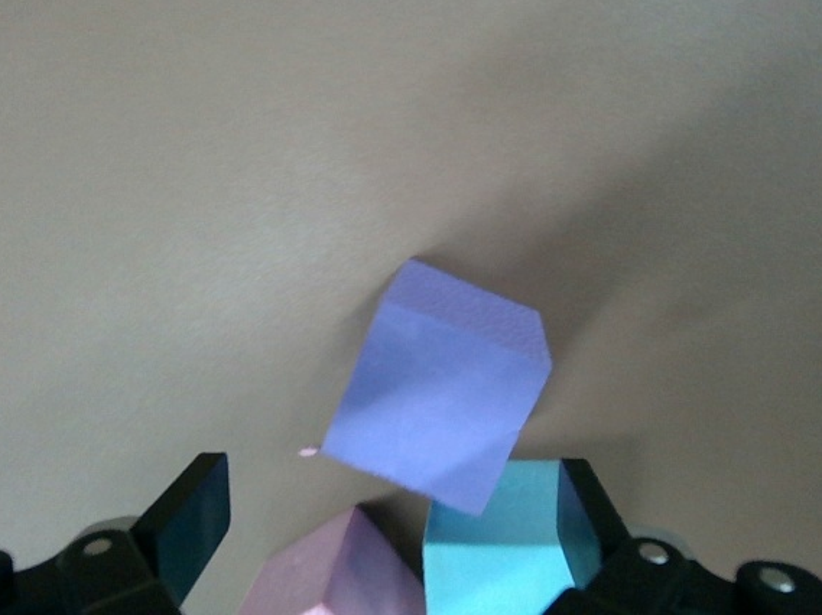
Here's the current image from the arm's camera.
The distance between the lens and the purple block near (451, 370) is eighteen centimetres.
Measured across, the purple block near (451, 370) comes to six centimetres.
The camera sees the light blue cube near (497, 563) at a depth of twenty centimetres.
